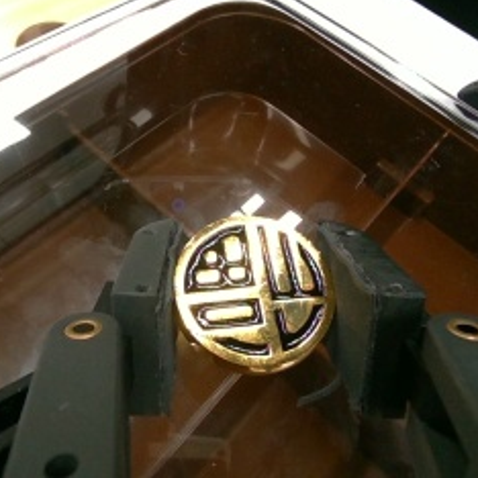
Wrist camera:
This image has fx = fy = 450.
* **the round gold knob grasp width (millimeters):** 32
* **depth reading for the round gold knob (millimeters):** 88
